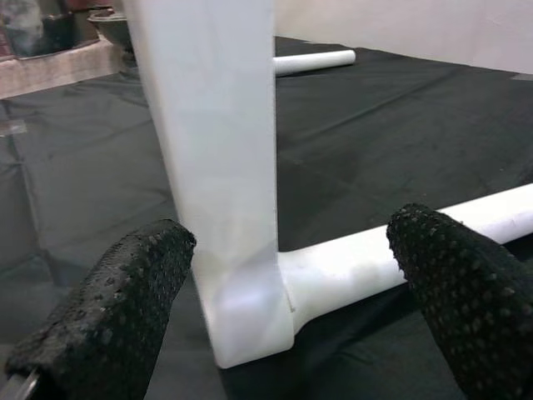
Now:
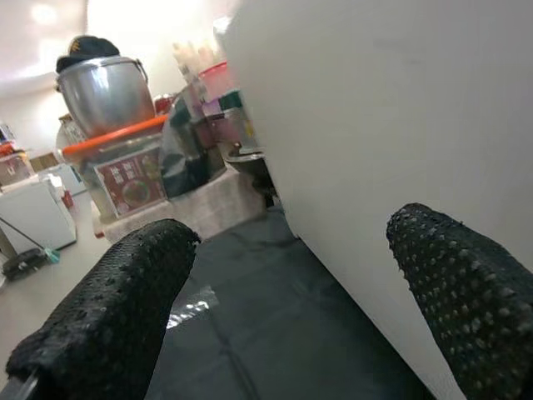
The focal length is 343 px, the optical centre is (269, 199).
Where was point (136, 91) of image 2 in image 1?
out of view
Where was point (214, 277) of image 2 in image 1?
[35, 116]
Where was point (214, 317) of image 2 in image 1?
[14, 141]
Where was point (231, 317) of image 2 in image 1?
[37, 143]
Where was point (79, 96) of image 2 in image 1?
out of view
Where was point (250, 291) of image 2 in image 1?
[67, 126]
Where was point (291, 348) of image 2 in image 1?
[83, 161]
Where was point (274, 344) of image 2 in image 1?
[69, 159]
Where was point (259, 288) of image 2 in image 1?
[78, 124]
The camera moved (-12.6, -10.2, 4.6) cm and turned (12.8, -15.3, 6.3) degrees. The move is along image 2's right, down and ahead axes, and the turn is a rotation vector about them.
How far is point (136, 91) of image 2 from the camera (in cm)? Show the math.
Same point in image 1: out of view, so can't triangulate
Estimated depth ≈ 120.6 cm
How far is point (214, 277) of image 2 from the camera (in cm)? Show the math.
Same point in image 1: (35, 116)
Lens distortion: small
Corrected for the turn = (35, 116) rotated by (-12.8, 15.3, -6.3) degrees = (151, 217)
Shift in x = 151 − 214 = -63 px
Pixels from centre = 151 − 269 = -118 px
Depth = (focal length × move right − pixels from centre × move ahead) ÷ shift = (343 × (-12.6) − (-118) × 4.6) ÷ (-63) = (-4321.8 − (-542.8)) ÷ (-63) = -3779 ÷ (-63) = 60.0 cm
